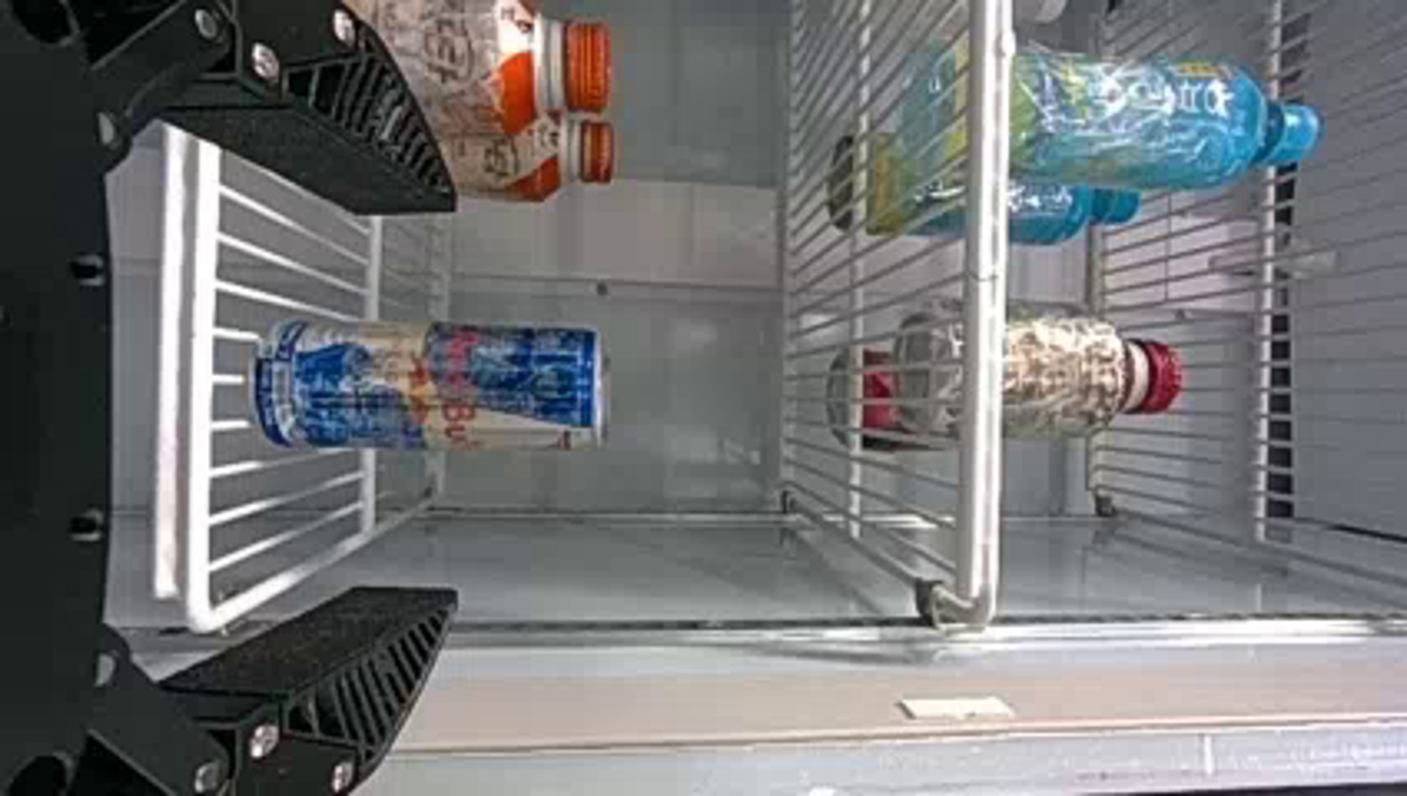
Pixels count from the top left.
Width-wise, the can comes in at 0.052 metres.
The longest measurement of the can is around 0.135 metres.
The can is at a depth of 0.284 metres.
